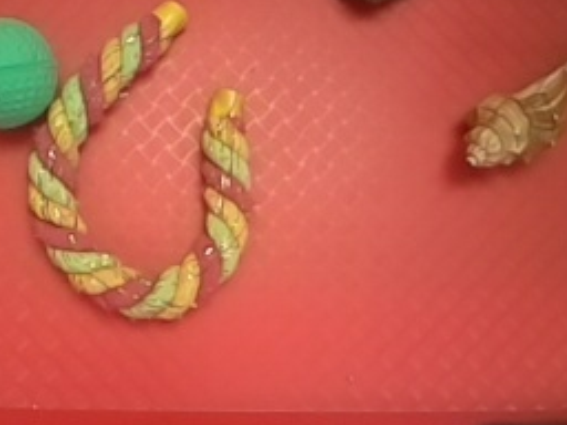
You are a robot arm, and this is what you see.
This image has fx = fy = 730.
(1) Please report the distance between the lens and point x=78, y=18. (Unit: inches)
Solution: Approx. 11.2in
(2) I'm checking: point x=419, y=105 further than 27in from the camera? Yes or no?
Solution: No
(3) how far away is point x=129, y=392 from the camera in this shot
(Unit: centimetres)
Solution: Approx. 26.8cm
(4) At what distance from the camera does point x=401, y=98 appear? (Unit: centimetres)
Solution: Approx. 30.7cm
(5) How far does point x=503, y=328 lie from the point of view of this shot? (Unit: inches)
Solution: Approx. 11.9in
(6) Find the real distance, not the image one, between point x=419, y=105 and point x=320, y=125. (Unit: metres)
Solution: Approx. 0.042m
